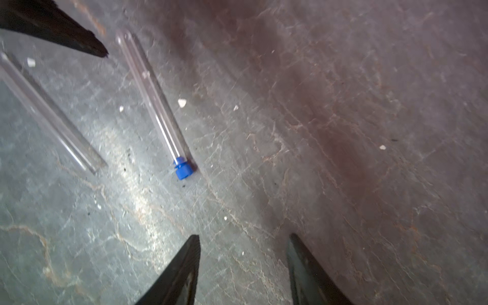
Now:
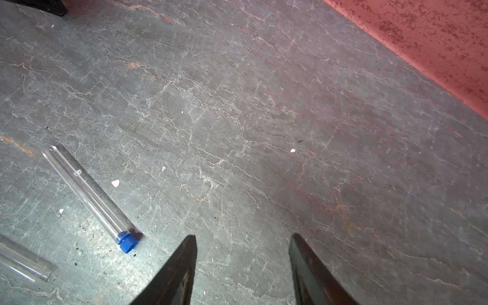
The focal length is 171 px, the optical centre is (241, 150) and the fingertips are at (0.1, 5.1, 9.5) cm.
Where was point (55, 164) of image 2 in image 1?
[127, 54]
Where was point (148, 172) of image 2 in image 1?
[219, 105]
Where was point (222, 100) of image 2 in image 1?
[321, 55]
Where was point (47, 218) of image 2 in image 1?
[106, 110]
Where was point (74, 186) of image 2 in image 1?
[142, 87]
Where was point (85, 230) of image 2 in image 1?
[140, 139]
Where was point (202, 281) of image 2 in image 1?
[244, 241]
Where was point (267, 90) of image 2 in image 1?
[377, 64]
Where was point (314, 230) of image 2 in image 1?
[376, 242]
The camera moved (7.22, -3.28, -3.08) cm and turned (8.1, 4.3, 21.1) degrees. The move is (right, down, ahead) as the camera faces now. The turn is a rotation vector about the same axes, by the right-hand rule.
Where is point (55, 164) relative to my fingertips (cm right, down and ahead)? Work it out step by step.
Same point in image 1: (127, 54)
Lens distortion: small, but non-square pixels can throw off triangulation
Estimated depth ≈ 20.9 cm
Right of the camera ≈ -22.8 cm
Down from the camera ≈ 1.5 cm
From the fingertips = (right, down, depth) - fingertips = (-22.8, 1.5, 20.9) - (0.1, 5.1, 9.5) = (-22.9, -3.6, 11.4) cm
If I closed now, would that point be between the fingertips? no
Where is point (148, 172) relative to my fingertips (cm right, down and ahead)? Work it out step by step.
Same point in image 1: (219, 105)
Lens distortion: small
Corrected for the turn = (219, 105) rotated by (-8.1, -4.3, -21.1) degrees = (196, 142)
Parallax in x = 196 - 148 = 48 px
Pixels from centre = 196 - 241 = -45 px
Depth = (focal length · move right - pixels from centre · move ahead) / parallax = (171 · 7.22 - (-45) · (-3.08)) / 48 = (1234.62 - 138.6) / 48 = 1096.02 / 48 = 22.8 cm
Right of the camera ≈ -12.4 cm
Down from the camera ≈ 2.7 cm
From the fingertips = (right, down, depth) - fingertips = (-12.4, 2.7, 22.8) - (0.1, 5.1, 9.5) = (-12.5, -2.4, 13.3) cm
If I closed now, would that point be between the fingertips? no
